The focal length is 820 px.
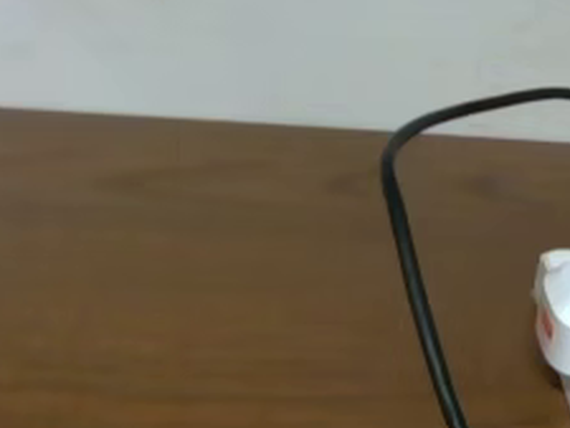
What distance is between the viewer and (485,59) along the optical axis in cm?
59.3

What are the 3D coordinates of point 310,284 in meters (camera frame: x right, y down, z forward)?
(0.015, 0.038, 0.448)

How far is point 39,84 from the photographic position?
0.633 metres

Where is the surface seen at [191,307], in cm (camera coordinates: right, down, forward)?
(-4.5, 4.8, 43.4)

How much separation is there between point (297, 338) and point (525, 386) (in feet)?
0.371

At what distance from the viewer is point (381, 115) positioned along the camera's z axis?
62.1 centimetres

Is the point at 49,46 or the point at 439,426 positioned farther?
the point at 49,46

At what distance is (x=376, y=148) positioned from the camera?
61.1 cm

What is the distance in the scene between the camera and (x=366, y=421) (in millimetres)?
351

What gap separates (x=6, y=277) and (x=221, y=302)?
0.373ft

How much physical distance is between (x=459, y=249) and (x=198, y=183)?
0.180 m

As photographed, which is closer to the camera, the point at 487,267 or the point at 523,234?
the point at 487,267

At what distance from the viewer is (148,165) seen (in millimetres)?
583

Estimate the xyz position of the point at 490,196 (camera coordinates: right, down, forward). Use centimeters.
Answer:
(13.8, -1.2, 54.2)

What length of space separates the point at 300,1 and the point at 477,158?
0.165m

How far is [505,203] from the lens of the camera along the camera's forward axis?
53.1 cm

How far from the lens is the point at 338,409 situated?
359 mm

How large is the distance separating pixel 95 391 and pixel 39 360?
36mm

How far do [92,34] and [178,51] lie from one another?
0.188ft

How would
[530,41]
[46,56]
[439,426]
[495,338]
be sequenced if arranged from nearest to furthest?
[439,426] → [495,338] → [530,41] → [46,56]

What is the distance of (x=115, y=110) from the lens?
2.095 ft

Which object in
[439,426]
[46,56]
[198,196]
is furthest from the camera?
[46,56]
